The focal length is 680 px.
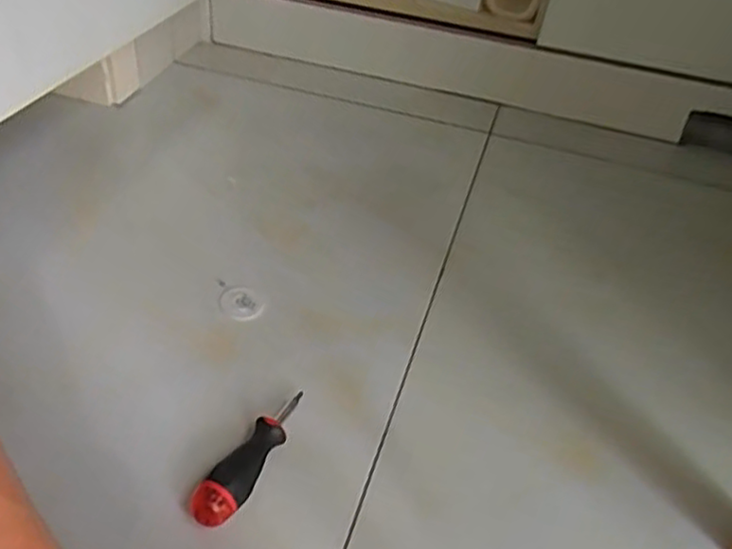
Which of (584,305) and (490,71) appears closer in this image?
(584,305)

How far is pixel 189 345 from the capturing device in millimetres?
674

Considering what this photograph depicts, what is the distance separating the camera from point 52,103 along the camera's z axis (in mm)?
999

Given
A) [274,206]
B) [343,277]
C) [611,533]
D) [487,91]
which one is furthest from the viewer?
[487,91]

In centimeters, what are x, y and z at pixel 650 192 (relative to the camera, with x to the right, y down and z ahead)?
(39.1, -11.3, 99.2)

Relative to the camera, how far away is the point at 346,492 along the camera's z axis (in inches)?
22.50

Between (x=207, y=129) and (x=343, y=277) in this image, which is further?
(x=207, y=129)

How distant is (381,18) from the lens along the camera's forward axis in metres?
1.125

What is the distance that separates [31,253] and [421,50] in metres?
0.692

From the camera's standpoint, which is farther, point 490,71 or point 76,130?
point 490,71

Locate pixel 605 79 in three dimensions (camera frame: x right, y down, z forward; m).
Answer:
(0.351, -0.287, 1.056)

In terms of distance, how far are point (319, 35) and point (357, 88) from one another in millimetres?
118

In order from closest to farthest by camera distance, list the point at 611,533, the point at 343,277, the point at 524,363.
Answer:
1. the point at 611,533
2. the point at 524,363
3. the point at 343,277

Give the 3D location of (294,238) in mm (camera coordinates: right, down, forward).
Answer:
(-90, -46, 860)

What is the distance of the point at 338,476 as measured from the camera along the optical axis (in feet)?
1.909

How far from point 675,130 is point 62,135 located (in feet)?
2.934

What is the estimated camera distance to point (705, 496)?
0.616 meters

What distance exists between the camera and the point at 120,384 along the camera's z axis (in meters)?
0.629

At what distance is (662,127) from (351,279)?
1.885 ft

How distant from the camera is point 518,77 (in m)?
1.081

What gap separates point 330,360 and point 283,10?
70.9cm

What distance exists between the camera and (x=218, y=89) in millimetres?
1111

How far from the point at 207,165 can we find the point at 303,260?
0.248m
